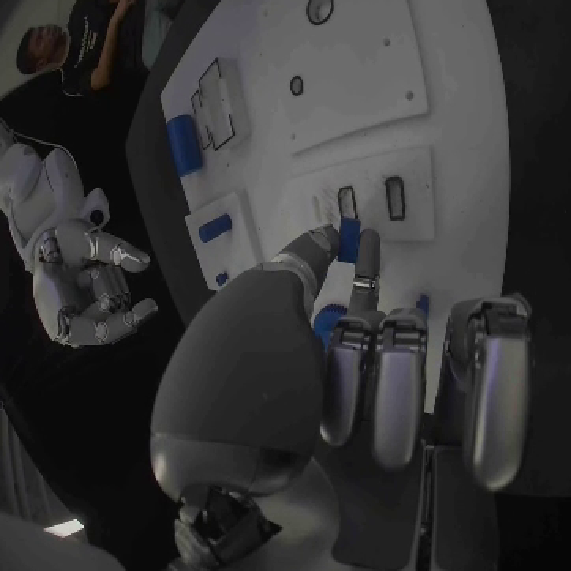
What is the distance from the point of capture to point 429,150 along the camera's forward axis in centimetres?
9.9

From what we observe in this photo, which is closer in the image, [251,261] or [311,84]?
[311,84]

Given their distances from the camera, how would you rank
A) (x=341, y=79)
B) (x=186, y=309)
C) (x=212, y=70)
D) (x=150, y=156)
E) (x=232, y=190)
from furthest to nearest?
(x=186, y=309), (x=150, y=156), (x=232, y=190), (x=212, y=70), (x=341, y=79)

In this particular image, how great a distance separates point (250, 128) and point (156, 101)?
0.261m

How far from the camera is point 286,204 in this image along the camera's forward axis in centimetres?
19.5

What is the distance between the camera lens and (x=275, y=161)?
184 mm

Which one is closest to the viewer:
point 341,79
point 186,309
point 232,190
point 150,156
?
point 341,79

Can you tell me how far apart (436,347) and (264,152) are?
211 millimetres

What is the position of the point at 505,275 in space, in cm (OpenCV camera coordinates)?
(15.0, -0.7, 9.6)

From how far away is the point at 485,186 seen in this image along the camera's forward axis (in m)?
0.087

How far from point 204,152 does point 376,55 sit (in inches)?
8.64

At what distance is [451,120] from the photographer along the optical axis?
3.42 inches

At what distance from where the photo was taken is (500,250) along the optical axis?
0.301 feet

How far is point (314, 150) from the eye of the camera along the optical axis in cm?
15.6

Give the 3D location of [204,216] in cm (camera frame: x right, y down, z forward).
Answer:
(-11.1, -7.4, 27.3)

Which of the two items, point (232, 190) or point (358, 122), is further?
point (232, 190)

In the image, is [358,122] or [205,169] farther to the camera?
[205,169]

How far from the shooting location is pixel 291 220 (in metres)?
0.197

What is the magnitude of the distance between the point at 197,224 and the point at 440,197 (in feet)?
0.958

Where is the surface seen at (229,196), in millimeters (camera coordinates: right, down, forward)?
(-63, -79, 226)

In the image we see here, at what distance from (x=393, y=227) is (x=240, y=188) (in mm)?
166

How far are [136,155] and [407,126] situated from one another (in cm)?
57.9

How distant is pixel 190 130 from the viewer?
227 mm
